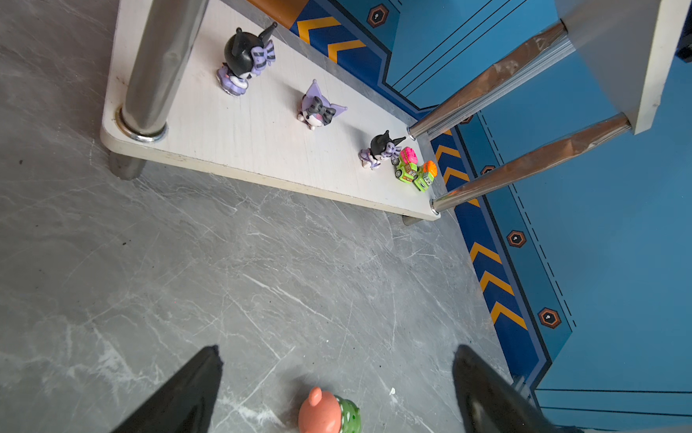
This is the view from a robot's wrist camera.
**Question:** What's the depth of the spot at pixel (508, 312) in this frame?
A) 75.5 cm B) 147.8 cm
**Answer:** A

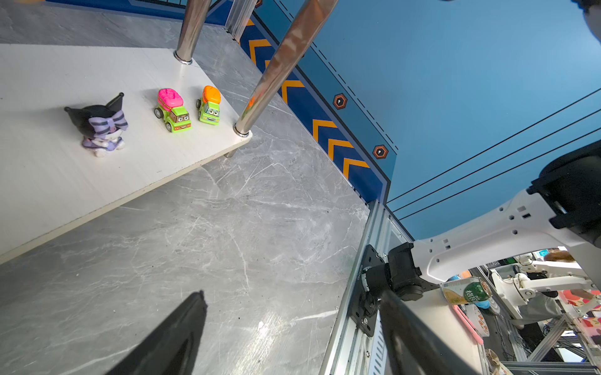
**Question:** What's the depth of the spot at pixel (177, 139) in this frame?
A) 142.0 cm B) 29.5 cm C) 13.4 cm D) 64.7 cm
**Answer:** B

